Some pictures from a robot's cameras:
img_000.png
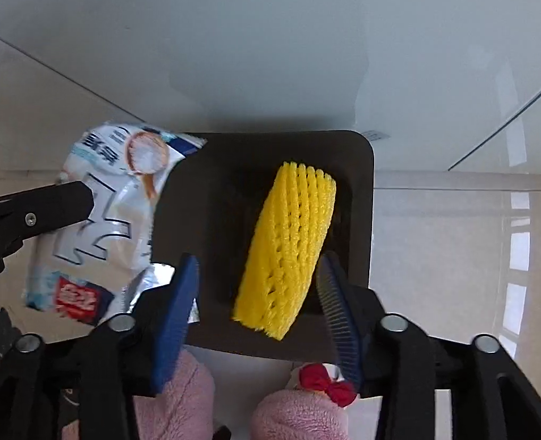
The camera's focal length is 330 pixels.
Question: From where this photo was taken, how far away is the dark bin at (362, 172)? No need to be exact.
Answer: 26 centimetres.

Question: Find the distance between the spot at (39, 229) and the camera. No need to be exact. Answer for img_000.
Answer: 11 centimetres.

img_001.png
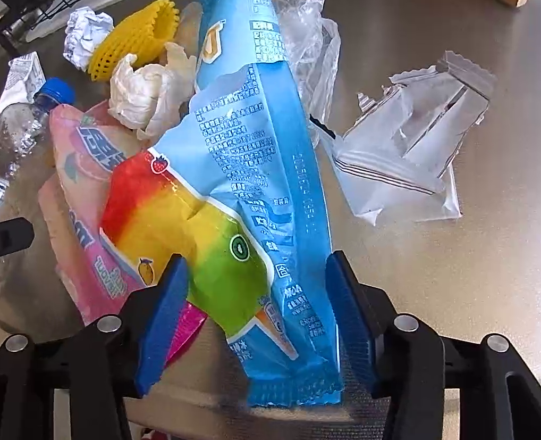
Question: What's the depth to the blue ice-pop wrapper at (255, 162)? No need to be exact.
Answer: 11 centimetres.

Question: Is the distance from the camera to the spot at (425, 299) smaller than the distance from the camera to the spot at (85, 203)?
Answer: Yes.

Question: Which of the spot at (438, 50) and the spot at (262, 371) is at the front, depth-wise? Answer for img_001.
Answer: The spot at (262, 371).

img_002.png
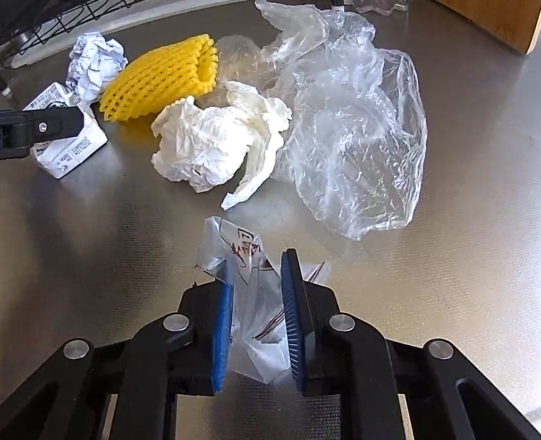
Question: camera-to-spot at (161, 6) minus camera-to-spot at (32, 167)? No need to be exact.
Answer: 4 centimetres.

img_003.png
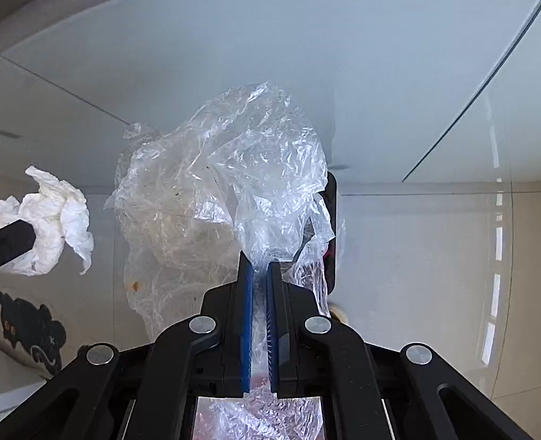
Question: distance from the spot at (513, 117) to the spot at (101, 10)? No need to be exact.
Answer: 40 centimetres.

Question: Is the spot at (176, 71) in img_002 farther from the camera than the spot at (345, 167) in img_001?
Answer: Yes.

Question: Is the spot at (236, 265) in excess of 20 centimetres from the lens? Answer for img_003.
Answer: No.

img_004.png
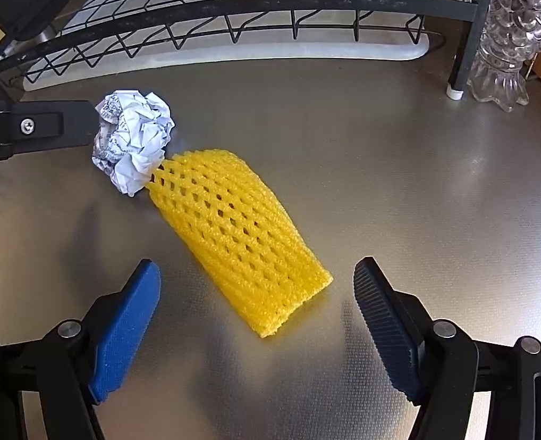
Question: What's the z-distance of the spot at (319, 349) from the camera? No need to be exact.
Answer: 14 centimetres.

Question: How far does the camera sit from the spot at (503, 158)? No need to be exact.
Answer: 17 centimetres.

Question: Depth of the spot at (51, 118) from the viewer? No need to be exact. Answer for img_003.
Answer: 32 centimetres.

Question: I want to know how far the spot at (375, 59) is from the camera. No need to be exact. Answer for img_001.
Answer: 17 centimetres.

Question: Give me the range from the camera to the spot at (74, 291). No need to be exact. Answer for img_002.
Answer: 16 centimetres.

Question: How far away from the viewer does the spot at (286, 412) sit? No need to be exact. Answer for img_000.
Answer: 46 centimetres.

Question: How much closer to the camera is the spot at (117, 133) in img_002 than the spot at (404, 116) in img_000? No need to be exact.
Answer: 7 centimetres.

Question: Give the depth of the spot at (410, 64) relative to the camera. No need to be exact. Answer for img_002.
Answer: 16 centimetres.

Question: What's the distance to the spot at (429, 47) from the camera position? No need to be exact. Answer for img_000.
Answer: 16 centimetres.

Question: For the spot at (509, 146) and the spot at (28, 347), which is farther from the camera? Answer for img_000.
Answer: The spot at (509, 146).

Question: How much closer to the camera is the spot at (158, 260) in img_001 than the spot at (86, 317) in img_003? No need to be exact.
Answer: 87 centimetres.

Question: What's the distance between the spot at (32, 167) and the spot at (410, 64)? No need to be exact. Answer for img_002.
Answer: 28 centimetres.

